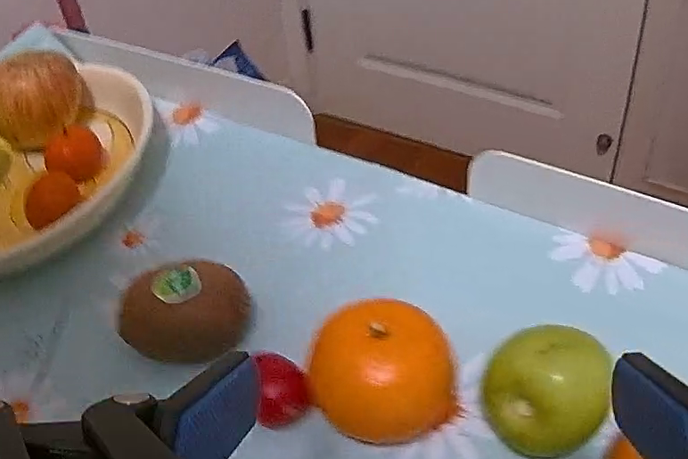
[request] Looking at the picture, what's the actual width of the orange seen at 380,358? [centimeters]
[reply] 5.8 centimeters
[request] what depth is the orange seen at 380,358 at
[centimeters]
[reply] 24.9 centimeters
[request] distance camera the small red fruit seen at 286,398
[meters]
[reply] 0.265 meters
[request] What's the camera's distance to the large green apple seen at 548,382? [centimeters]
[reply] 24.4 centimeters
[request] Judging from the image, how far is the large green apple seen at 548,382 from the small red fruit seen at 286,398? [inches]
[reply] 4.2 inches
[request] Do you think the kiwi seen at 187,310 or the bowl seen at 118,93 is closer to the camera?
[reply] the kiwi
